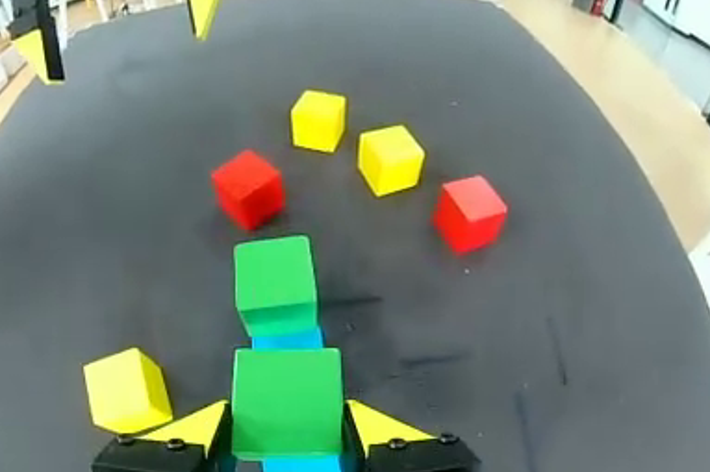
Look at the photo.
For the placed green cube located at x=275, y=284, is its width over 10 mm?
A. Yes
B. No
A.
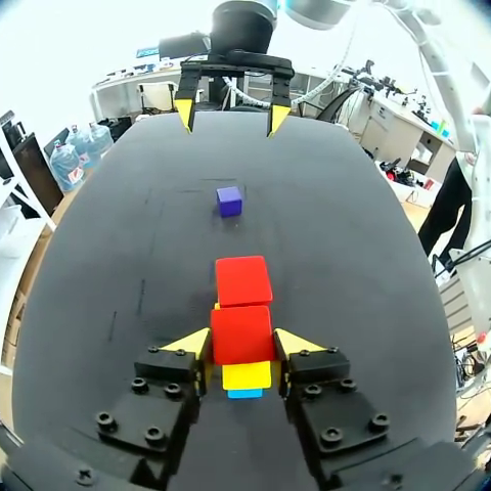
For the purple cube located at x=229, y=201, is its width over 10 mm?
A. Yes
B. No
A.
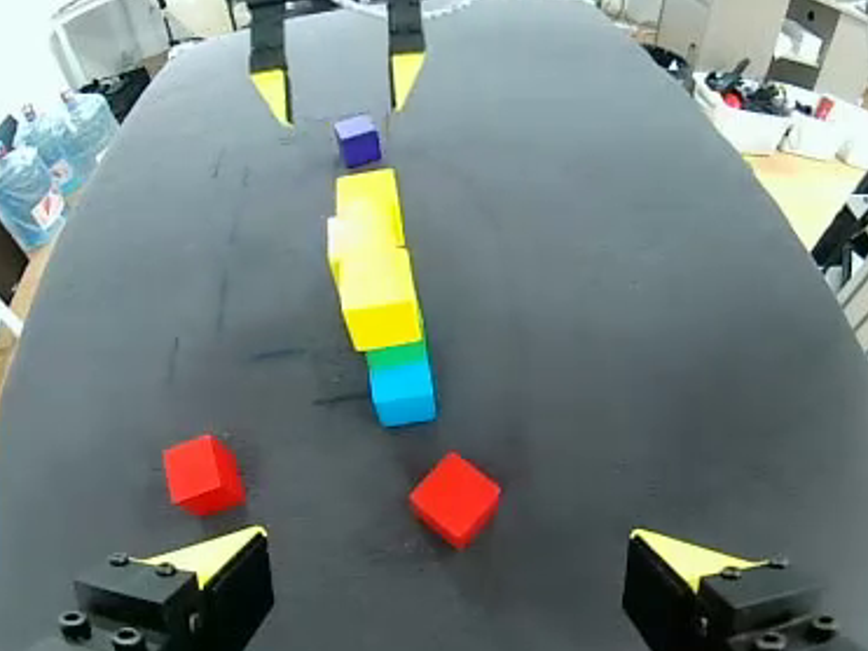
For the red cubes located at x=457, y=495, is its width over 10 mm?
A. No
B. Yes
B.
